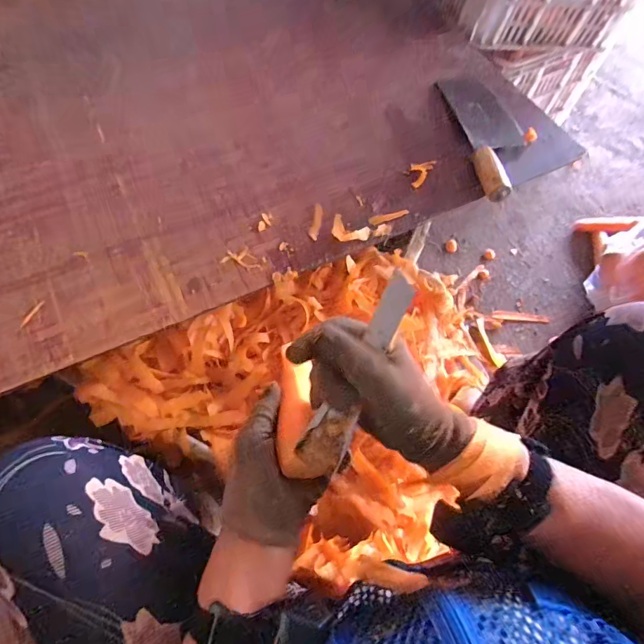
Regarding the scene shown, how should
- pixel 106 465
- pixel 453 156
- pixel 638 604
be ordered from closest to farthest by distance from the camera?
pixel 638 604 < pixel 106 465 < pixel 453 156

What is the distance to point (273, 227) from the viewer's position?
0.530 m

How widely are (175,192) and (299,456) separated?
406 millimetres

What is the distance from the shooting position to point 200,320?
20.84 inches

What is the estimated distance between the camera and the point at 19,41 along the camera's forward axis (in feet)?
2.289

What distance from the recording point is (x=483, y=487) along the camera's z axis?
0.998ft

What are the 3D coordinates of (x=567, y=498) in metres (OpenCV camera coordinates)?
(0.186, 0.134, 0.303)

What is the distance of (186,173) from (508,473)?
0.530m

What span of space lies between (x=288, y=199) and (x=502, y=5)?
0.533 m

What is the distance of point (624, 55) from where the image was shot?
1218mm

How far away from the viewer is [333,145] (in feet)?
1.954

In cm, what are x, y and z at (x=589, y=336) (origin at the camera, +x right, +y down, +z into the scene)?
(27.6, 1.5, 41.6)

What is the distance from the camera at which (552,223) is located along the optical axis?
0.999 m

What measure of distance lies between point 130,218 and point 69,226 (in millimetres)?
78

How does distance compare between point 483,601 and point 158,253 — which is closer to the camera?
point 483,601

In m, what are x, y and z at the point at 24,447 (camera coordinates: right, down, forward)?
(-0.255, 0.108, 0.342)

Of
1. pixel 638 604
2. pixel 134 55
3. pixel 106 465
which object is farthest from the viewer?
pixel 134 55

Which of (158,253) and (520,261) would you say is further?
(520,261)

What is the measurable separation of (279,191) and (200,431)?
1.102 feet

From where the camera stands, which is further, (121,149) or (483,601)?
(121,149)

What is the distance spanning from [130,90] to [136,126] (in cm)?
8.0

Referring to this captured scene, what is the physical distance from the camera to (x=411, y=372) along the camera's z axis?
306 mm

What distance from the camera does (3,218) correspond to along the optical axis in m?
0.527
